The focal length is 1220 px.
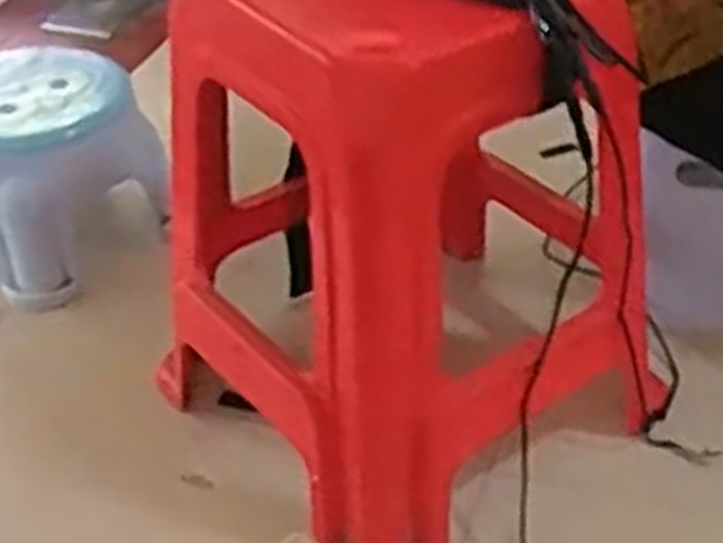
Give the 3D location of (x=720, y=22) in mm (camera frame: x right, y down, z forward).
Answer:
(341, -237, 1129)

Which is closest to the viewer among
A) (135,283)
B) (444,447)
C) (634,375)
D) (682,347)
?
(444,447)

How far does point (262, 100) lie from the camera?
1.177m

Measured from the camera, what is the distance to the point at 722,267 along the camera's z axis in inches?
51.34

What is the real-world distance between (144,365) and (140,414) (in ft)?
0.205

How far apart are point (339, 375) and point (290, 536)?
0.193 m

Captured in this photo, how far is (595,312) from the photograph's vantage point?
1.086m

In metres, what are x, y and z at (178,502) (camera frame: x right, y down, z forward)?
(-0.171, 0.218, 1.201)

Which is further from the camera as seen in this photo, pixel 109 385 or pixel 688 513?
pixel 109 385

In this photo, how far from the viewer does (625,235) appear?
3.462ft

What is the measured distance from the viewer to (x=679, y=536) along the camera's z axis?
108.8 cm

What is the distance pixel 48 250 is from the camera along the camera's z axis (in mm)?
1397

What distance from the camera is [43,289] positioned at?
1.400 m

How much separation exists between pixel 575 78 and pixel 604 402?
0.347 m

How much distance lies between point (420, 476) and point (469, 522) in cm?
10.8

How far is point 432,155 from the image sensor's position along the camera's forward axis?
3.049 ft

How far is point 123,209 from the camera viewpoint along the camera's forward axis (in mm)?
1399

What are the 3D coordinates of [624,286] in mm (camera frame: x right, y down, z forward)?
(236, 14, 1084)

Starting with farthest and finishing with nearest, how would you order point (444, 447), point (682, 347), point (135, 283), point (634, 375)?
point (135, 283) > point (682, 347) > point (634, 375) > point (444, 447)

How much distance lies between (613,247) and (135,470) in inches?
20.34

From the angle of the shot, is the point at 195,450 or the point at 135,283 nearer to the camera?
the point at 195,450

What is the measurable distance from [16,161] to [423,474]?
0.600 meters

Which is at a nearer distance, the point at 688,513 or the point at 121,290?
the point at 688,513
